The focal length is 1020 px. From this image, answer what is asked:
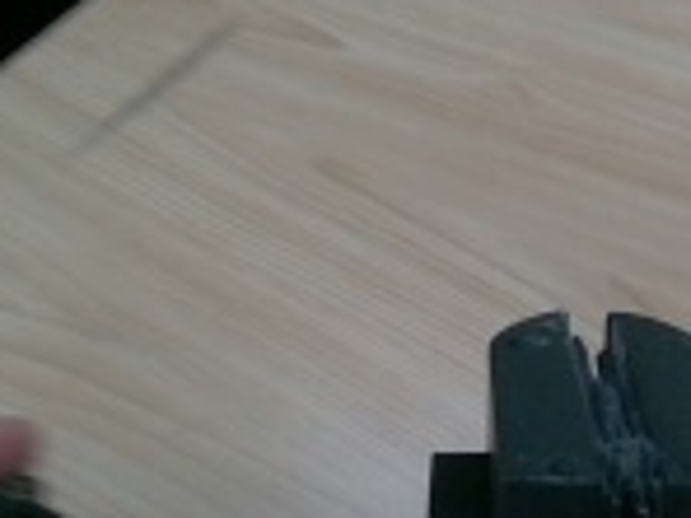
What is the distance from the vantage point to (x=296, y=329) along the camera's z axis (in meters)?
0.310

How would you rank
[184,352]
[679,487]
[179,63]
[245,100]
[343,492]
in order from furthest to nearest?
[179,63]
[245,100]
[184,352]
[343,492]
[679,487]

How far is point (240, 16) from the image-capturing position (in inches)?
16.78

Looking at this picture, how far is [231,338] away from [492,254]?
0.273 ft

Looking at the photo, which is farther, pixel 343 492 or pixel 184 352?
pixel 184 352

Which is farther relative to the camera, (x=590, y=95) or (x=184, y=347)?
(x=590, y=95)

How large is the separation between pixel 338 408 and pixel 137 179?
133mm

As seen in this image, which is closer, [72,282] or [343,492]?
[343,492]

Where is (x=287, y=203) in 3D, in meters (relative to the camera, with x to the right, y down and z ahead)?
(-0.018, -0.018, 0.347)

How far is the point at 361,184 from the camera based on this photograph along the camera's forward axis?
343 millimetres

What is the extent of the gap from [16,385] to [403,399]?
0.124m

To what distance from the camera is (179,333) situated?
32.3 centimetres

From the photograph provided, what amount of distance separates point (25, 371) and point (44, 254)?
0.162ft

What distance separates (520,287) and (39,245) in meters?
0.170

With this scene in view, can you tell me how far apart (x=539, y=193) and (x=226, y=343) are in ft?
0.352

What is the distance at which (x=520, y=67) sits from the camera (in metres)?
0.360

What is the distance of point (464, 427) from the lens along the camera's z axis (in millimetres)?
271

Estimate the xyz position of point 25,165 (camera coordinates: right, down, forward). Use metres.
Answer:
(-0.115, -0.033, 0.398)

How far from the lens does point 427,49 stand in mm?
382

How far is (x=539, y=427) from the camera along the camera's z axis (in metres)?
0.082

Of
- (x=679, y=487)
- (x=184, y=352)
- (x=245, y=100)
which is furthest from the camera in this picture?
(x=245, y=100)

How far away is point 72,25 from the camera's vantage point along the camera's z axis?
45.2 cm

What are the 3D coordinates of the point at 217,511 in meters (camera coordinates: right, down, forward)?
(-0.034, 0.068, 0.276)
